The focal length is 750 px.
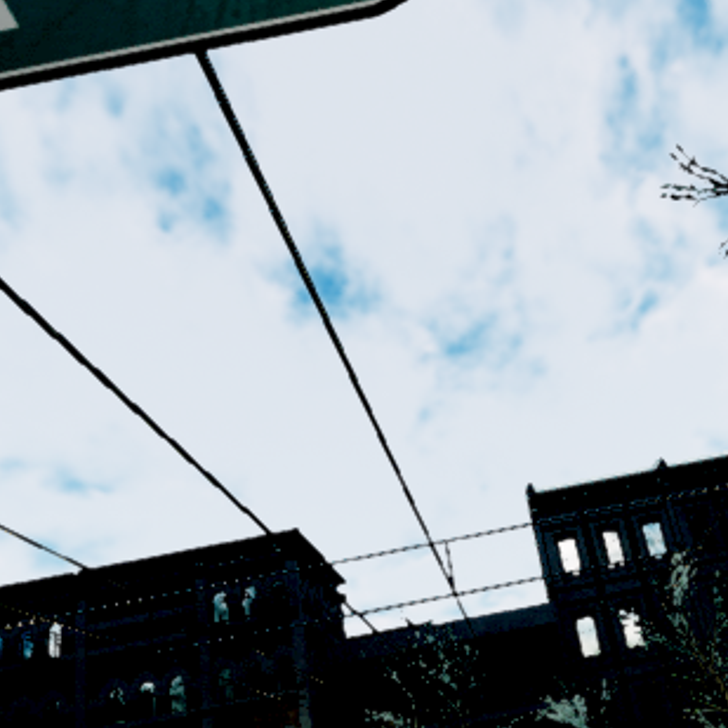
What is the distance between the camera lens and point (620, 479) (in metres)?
26.6

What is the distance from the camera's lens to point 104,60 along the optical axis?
1573 millimetres

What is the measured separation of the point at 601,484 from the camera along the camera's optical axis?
87.5ft

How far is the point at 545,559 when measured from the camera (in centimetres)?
2617

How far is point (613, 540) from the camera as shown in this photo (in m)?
26.1

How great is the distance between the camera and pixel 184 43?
1.55 metres

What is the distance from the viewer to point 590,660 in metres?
24.0

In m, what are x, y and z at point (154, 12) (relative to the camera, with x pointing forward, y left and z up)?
(1.60, 0.35, 0.60)

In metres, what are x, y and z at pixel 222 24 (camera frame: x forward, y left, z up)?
(1.55, 0.23, 0.57)

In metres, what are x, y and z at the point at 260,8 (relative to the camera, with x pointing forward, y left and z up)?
(1.56, 0.16, 0.60)

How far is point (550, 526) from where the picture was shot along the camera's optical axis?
2678 cm

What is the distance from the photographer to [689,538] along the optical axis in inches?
1004
